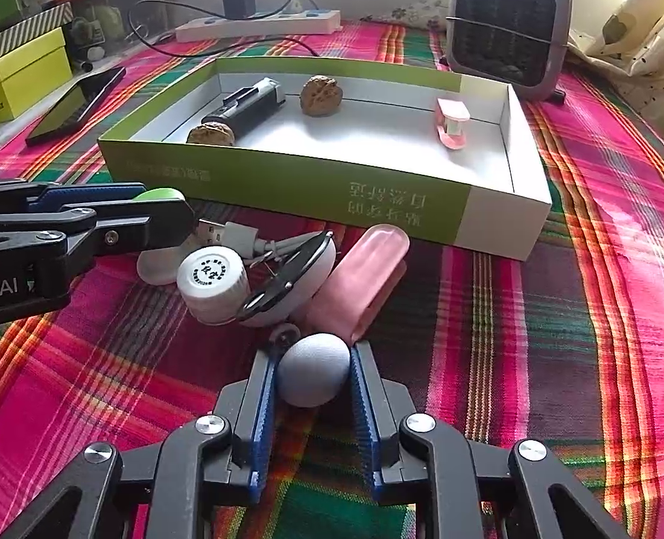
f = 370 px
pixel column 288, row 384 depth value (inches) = 4.2
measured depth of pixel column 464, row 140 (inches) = 8.4
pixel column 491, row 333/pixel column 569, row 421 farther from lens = pixel column 491, row 333
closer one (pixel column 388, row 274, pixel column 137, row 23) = pixel column 388, row 274
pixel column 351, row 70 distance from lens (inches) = 9.8
